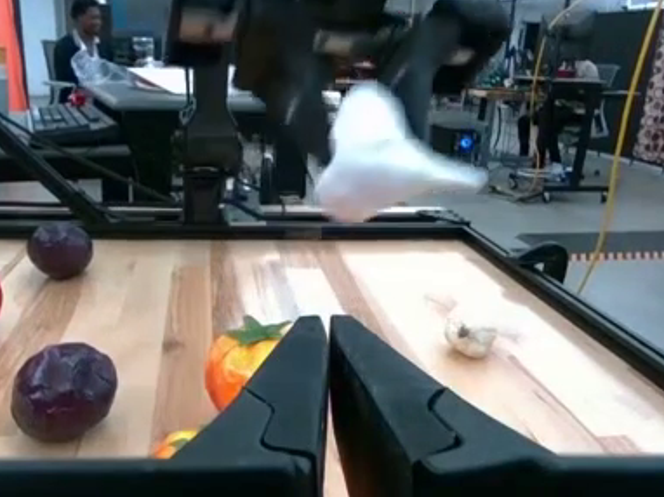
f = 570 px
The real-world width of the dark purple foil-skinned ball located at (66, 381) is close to 6.4 centimetres.
